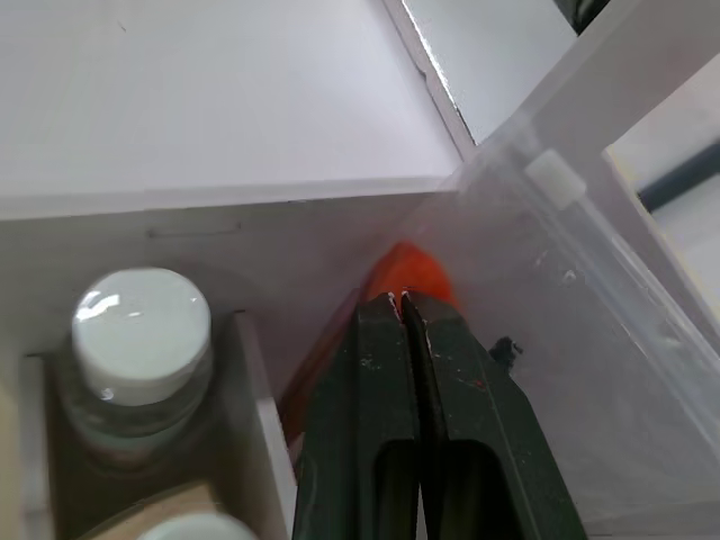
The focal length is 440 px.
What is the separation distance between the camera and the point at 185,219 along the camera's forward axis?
0.303 ft

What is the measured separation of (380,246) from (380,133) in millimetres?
33

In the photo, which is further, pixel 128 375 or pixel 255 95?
pixel 255 95

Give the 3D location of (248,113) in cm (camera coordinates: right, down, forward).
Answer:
(-2.8, -3.8, 11.1)

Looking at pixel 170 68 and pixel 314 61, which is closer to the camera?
pixel 170 68

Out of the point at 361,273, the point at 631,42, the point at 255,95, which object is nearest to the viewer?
the point at 631,42

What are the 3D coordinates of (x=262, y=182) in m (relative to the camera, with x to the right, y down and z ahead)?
(-0.022, -0.019, 0.101)

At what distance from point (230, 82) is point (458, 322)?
8.4cm

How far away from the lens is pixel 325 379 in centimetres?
6.7

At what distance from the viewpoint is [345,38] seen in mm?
145

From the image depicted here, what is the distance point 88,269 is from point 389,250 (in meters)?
0.078

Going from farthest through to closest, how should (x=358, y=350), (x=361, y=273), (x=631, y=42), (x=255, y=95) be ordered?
(x=361, y=273) → (x=255, y=95) → (x=631, y=42) → (x=358, y=350)

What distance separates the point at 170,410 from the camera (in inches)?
3.84

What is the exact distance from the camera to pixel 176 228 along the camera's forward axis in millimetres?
94

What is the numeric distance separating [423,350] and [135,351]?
0.185ft

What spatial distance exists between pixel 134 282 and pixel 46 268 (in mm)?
19

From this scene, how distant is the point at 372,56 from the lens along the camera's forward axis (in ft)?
0.475

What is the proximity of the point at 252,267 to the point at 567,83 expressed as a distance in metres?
0.087

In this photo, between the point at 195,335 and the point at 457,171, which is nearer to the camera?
the point at 195,335

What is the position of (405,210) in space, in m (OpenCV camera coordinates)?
(0.012, -0.015, 0.122)

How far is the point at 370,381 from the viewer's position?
63 millimetres

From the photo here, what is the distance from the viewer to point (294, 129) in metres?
0.114

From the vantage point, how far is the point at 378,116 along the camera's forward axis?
0.130 metres
